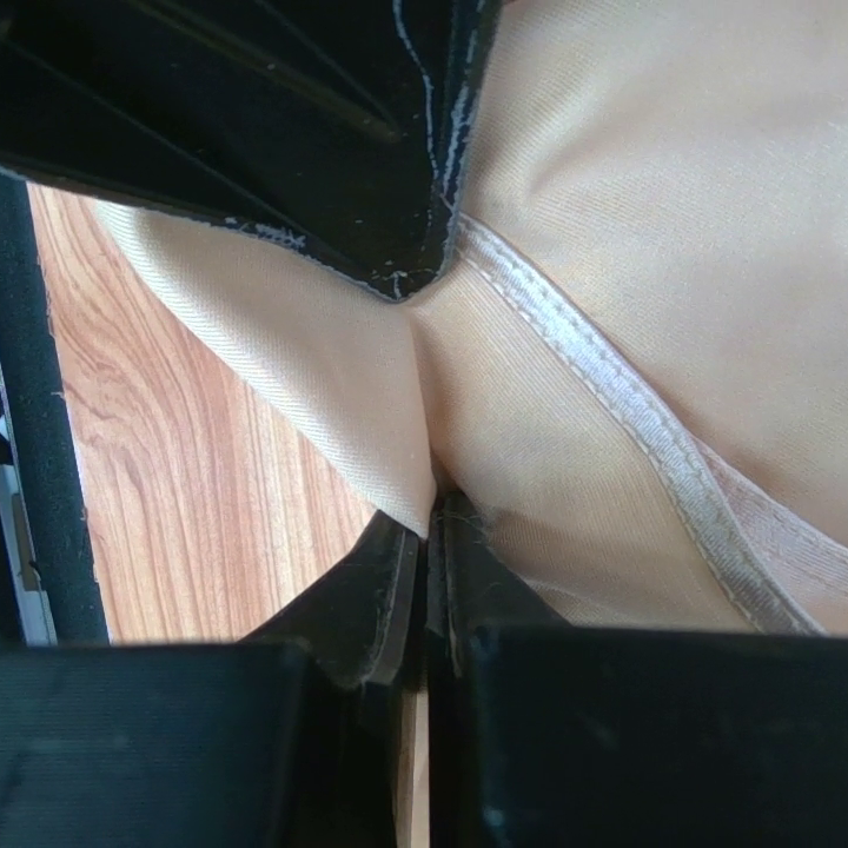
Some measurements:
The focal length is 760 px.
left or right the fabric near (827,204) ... Right.
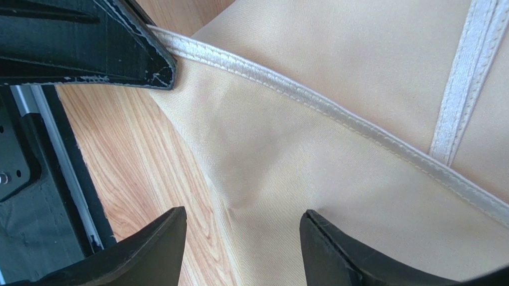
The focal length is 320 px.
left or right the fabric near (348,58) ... Right.
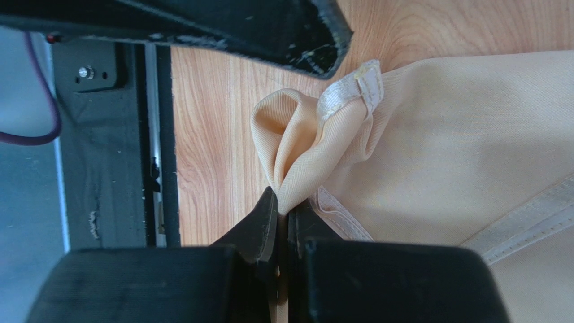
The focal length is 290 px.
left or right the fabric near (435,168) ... Right.
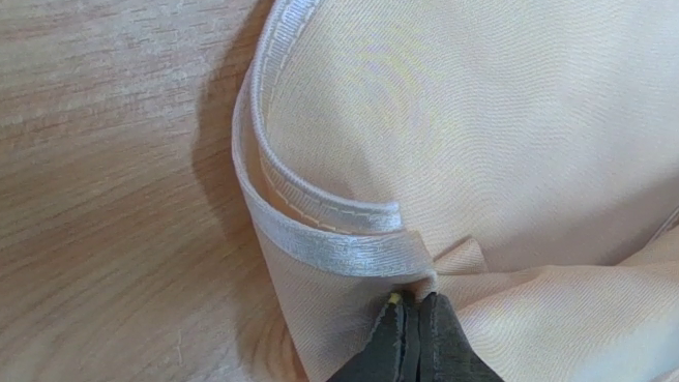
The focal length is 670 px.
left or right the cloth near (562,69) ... Right.
